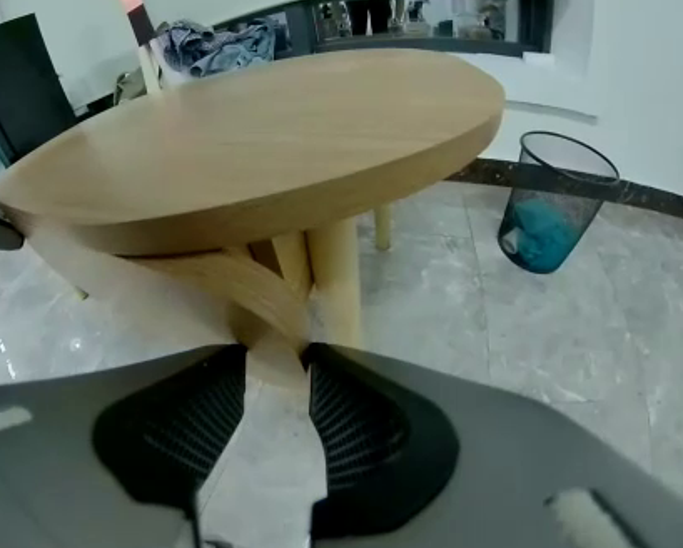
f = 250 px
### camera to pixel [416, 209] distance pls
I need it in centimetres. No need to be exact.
Close to 73 centimetres.

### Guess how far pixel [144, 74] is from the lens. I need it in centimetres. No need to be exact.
61 centimetres, roughly.

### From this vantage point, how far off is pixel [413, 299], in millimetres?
Somewhere near 546 millimetres.

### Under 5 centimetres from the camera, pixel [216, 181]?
nope

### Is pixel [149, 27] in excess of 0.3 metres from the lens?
yep

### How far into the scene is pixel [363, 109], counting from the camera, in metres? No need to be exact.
0.11 metres.

